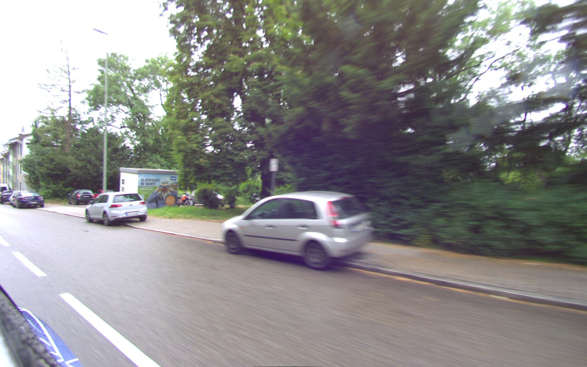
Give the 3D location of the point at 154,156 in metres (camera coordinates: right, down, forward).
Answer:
(-19.01, -3.60, 43.05)

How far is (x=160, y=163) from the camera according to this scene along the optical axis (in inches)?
1628

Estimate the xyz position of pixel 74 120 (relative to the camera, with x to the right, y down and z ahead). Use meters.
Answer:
(-29.73, -8.34, 42.36)

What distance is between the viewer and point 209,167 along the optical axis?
52.6 ft

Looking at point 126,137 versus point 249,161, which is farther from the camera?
point 126,137

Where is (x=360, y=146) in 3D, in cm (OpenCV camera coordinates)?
(196, -94, 830)

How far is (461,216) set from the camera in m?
6.99

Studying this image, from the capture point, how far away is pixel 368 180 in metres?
8.23

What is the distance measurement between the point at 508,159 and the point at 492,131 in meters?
1.07

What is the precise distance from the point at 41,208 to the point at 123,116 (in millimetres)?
24828

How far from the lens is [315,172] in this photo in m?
9.36

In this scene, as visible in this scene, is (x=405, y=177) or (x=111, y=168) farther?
(x=111, y=168)

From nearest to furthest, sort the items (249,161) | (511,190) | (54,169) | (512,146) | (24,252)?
(511,190) < (512,146) < (24,252) < (249,161) < (54,169)

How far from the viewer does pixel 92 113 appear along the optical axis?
1474 inches

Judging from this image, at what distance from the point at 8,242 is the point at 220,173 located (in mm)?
8960

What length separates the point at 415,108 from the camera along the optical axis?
24.5 ft

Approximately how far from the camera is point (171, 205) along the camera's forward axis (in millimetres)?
22794

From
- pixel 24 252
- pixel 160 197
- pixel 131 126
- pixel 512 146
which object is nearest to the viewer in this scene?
pixel 512 146

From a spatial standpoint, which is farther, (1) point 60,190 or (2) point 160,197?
(1) point 60,190

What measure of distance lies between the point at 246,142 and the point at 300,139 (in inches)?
303

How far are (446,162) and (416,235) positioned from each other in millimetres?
1841

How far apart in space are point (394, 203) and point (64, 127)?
4755cm

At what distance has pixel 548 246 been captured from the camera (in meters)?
5.92
